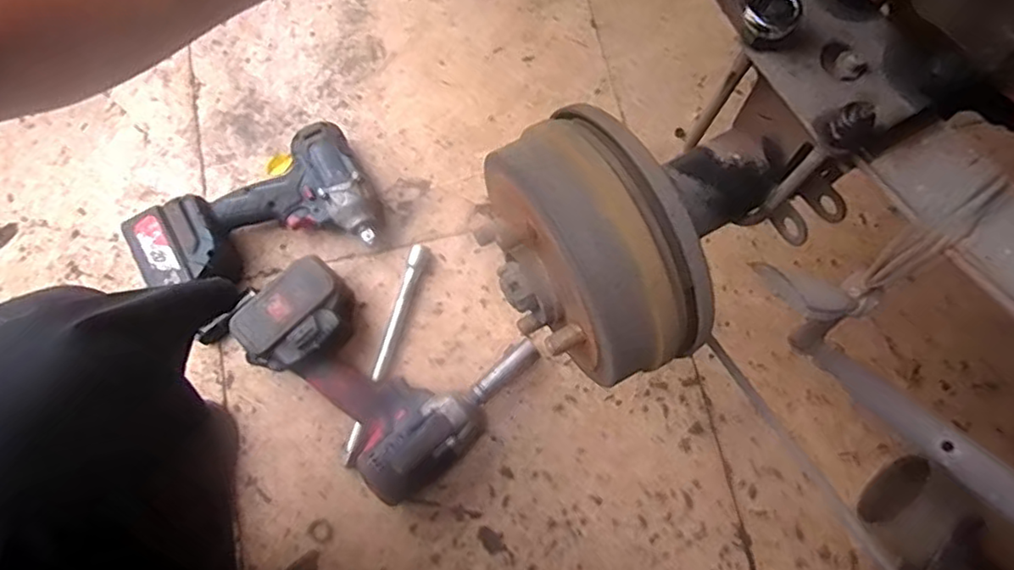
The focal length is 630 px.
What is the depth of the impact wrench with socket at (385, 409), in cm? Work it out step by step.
Edges: (291, 263), (468, 450)
Real size across the line of sight ≈ 26.2 cm
Apparent size = √((468 - 291)² + (450 - 263)²) = 257 px
Depth = focal length · real size / apparent size = 630 · 26.2 / 257 = 64.2 cm
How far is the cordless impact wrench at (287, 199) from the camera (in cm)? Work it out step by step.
Edges: (144, 283), (366, 173)
Real size across the line of sight ≈ 26.7 cm
Apparent size = √((366 - 144)² + (283 - 173)²) = 248 px
Depth = focal length · real size / apparent size = 630 · 26.7 / 248 = 67.8 cm
